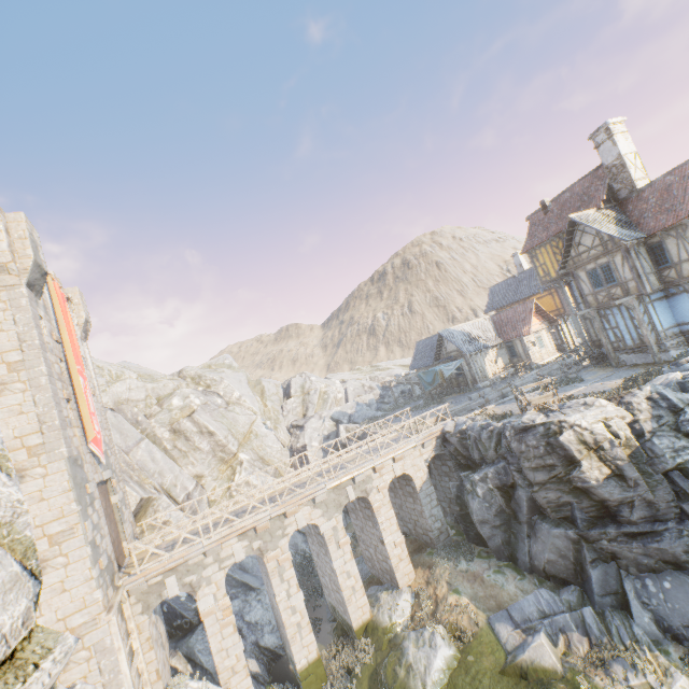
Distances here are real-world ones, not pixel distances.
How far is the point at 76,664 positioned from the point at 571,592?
18.3 meters

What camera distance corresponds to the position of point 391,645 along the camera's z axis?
15.6 metres

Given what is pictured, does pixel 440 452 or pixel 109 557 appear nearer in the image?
pixel 109 557

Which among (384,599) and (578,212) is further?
(578,212)

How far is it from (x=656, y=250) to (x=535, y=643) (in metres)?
20.5

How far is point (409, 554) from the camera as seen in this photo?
813 inches

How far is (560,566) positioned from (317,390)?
1158 inches

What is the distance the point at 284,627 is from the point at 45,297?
18.1m

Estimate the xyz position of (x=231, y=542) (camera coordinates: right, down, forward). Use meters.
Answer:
(-5.10, 8.96, 15.62)

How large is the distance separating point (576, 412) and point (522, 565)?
26.3ft

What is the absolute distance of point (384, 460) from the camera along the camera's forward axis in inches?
760

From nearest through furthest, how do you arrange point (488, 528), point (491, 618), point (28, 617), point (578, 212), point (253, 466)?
point (28, 617)
point (491, 618)
point (488, 528)
point (578, 212)
point (253, 466)

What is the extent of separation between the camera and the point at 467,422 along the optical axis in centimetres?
2005

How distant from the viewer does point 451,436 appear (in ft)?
66.9

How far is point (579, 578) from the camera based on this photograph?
47.8ft

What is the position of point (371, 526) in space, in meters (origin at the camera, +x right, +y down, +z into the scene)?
(1.55, 10.33, 19.50)

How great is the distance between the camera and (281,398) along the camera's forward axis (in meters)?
42.6

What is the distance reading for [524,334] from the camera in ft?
107

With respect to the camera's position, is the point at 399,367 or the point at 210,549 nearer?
the point at 210,549

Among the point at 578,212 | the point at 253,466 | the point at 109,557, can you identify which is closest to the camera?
the point at 109,557

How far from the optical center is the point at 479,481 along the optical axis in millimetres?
18109

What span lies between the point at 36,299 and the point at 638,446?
24298 mm

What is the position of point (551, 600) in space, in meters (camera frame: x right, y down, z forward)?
(8.70, 10.74, 14.47)
